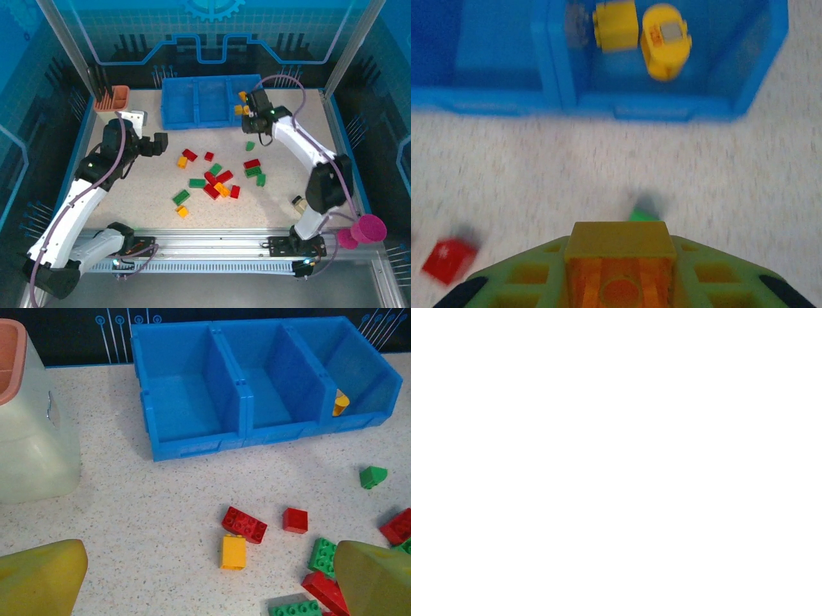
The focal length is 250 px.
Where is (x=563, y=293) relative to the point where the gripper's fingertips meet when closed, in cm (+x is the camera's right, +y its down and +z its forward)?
(-1.4, -0.2, -3.4)

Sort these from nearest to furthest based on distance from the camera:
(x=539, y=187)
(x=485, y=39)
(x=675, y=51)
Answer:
(x=675, y=51)
(x=539, y=187)
(x=485, y=39)

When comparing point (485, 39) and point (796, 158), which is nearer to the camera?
point (796, 158)

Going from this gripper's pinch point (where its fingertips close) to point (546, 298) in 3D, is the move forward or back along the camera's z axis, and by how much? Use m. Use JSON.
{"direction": "back", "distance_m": 0.039}

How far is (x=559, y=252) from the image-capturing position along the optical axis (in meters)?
0.077

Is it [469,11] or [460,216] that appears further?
[469,11]

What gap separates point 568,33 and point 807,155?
10.06 inches

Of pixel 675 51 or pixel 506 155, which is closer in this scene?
pixel 675 51

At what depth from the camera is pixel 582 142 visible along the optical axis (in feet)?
0.862

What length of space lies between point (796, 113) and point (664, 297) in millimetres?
268

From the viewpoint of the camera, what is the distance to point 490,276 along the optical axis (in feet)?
0.207

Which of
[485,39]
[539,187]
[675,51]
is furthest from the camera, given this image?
[485,39]

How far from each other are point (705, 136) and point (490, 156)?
22.5 cm

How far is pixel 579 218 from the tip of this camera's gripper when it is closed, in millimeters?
166

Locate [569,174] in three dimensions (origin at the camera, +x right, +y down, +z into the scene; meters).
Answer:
(-0.049, 0.018, 0.258)

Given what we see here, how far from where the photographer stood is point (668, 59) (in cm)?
23.6

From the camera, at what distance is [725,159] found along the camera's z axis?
0.256 metres

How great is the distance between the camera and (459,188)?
10.23 inches

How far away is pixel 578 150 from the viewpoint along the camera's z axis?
0.262 m

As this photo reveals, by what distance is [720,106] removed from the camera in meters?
0.205

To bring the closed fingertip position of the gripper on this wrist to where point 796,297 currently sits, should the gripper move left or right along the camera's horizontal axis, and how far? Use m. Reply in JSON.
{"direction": "right", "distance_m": 0.037}

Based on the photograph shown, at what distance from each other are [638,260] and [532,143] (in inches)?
8.66

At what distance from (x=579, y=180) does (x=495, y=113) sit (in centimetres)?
10.3

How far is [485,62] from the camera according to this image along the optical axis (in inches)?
10.83

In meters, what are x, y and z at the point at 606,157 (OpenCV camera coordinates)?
(-0.011, 0.000, 0.260)

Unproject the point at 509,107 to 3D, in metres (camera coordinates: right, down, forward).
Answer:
(-0.094, -0.042, 0.219)

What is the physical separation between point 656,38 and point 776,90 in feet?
0.463
